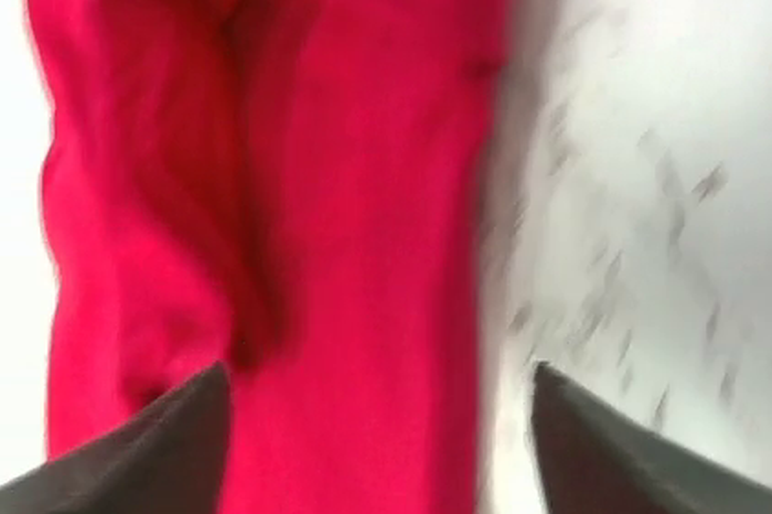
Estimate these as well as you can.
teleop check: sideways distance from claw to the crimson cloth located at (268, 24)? 3.2 centimeters left
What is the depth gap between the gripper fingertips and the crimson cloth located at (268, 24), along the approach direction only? 10.9 centimeters
